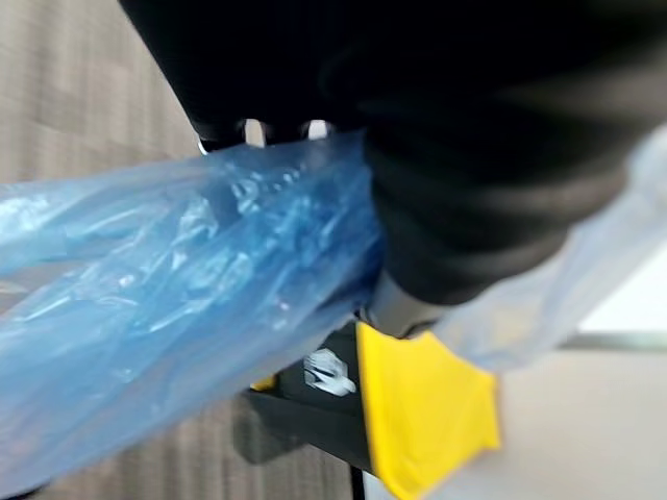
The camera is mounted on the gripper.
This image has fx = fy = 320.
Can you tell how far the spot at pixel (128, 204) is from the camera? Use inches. I'd estimate 3.3 in.
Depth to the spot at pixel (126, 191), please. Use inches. 3.4 in or so.
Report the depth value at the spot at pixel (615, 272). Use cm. Looks like 17.9 cm.
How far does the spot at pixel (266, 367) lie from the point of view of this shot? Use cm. Depth: 10.9 cm.
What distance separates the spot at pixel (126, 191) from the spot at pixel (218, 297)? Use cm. About 3.7 cm, straight-line.
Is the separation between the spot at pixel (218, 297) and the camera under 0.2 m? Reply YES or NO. YES.
